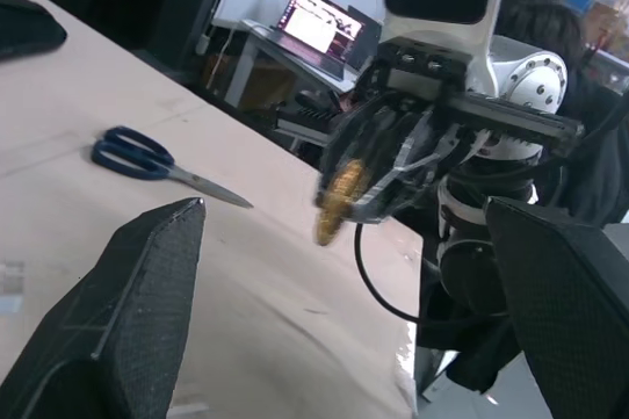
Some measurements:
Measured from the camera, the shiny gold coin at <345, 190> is 0.12 m away.
